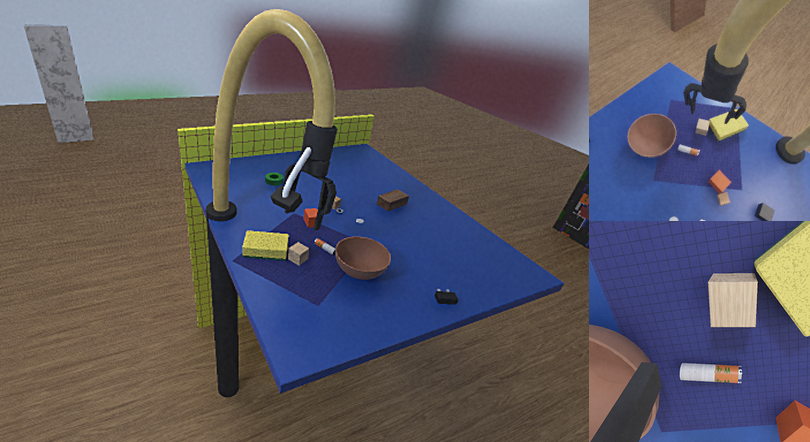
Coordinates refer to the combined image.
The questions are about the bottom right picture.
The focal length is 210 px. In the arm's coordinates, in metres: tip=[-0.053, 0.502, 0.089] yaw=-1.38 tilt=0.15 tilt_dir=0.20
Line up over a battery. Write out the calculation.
Battery: pixel (711, 373)
Where the gripper would land: (746, 321)
Error right in the picture ≈ -0.031 m
Error up in the picture ≈ -0.068 m
Picture right, in the arm's axes = (cos(yaw), sin(yaw)) = (cos(-1.38), sin(-1.38)) = (0.190, -0.982)
Picture up, in the arm's axes = (-sin(yaw), cos(yaw)) = (0.982, 0.190)
Move = error right * picture right + error up * picture up = -0.031 * (0.190, -0.982) + (-0.068) * (0.982, 0.190) = (-0.073, 0.018) m
Goal = tip + move = (-0.053, 0.502) + (-0.073, 0.018) = (-0.126, 0.520) m
Length of the move = sqrt((-0.073)^2 + 0.018^2) = 0.075 m
Already lined up (within 0.02 m)? 0.075 >= 0.02, so no
